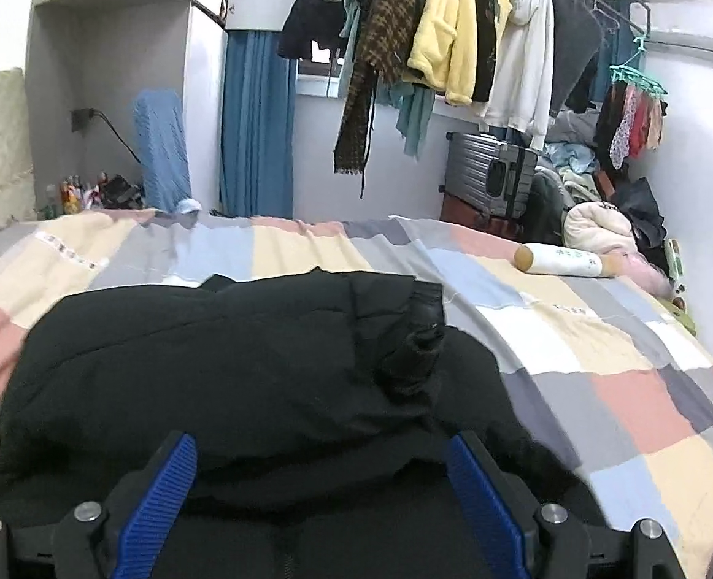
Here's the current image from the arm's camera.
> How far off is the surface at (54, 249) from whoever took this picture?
about 549 mm
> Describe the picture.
A black garment lies on a bed with a multicoloured checked cover, in front of a gripper's blue-padded fingers, with hanging clothes, a suitcase and piled items in the background.
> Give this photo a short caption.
Gripper facing dark clothing in a cluttered bedroom
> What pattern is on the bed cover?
Multicoloured patchwork-like checks
